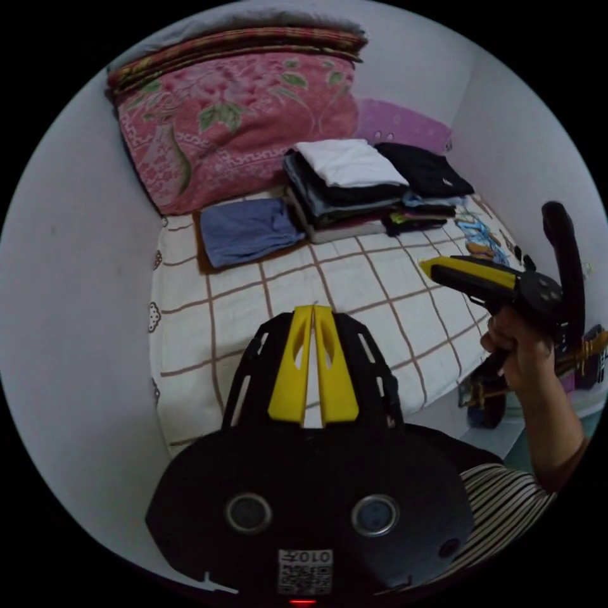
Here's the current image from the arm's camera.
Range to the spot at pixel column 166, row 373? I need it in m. 0.580 m
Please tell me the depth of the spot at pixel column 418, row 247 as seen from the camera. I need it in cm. 95.9 cm
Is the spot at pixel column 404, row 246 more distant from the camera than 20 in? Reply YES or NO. YES
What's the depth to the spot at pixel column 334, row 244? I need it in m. 0.892 m
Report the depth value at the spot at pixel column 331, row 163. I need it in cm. 57.8 cm
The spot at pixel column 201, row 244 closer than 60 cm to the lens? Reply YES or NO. NO
